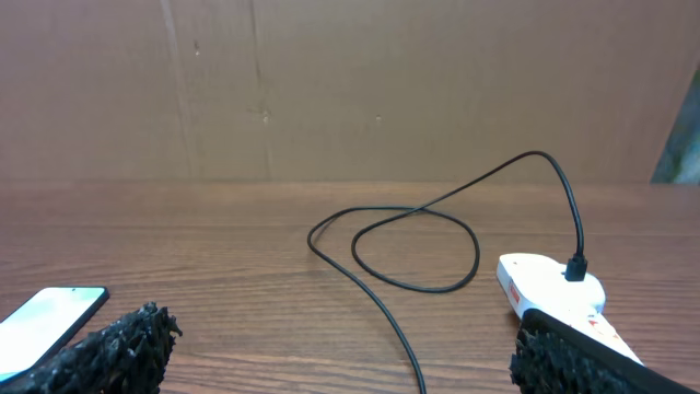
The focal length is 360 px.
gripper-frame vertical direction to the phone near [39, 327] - down
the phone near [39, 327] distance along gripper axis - 173 millimeters
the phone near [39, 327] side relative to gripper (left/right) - left
